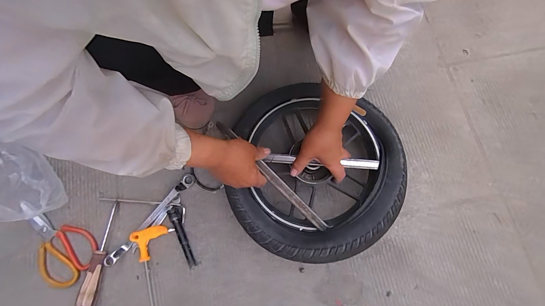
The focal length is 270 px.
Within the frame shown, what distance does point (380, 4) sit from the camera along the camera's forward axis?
11.30 inches

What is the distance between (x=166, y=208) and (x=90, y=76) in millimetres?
375

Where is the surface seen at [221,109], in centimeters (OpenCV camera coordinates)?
(-11.6, -9.9, 61.6)

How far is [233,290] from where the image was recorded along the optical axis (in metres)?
0.52

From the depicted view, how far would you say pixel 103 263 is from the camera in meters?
0.52

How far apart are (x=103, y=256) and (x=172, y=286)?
14.6 cm

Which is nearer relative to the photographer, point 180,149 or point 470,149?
point 180,149

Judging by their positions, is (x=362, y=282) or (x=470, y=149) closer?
(x=362, y=282)

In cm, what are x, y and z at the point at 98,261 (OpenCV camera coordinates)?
(-33.2, 20.8, 51.5)

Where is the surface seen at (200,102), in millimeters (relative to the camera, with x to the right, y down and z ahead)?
(-155, -110, 586)

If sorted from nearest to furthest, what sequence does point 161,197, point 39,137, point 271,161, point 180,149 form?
point 39,137 → point 180,149 → point 271,161 → point 161,197

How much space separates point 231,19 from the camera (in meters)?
0.25

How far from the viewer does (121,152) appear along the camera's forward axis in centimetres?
28.4

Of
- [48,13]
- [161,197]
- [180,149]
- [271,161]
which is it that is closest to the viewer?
[48,13]

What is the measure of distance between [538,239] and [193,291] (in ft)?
2.30

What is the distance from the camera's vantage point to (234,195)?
19.89 inches

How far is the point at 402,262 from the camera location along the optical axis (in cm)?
53.7

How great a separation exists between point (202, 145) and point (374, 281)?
0.43 metres

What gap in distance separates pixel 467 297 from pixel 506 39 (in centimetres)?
63.3

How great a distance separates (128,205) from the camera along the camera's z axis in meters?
0.56

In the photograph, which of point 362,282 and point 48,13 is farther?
point 362,282

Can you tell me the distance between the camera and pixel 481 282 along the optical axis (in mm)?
530

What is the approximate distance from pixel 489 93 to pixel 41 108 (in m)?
0.83
